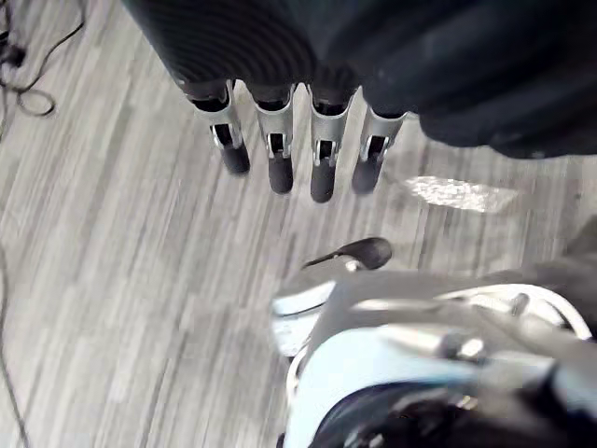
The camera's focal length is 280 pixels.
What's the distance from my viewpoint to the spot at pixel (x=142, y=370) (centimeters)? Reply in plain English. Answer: Looking through the camera, the spot at pixel (x=142, y=370) is about 61.0 cm away.
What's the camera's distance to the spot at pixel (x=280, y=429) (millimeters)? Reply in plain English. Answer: In camera coordinates, the spot at pixel (x=280, y=429) has a depth of 569 mm.
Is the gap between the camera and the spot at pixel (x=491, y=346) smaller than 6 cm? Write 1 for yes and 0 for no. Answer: 0
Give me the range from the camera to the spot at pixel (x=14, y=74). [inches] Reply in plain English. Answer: The range from the camera to the spot at pixel (x=14, y=74) is 29.8 in.
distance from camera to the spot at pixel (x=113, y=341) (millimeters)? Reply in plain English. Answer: The estimated depth of the spot at pixel (x=113, y=341) from the camera is 625 mm.
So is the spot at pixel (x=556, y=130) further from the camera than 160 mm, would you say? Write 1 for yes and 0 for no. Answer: 0
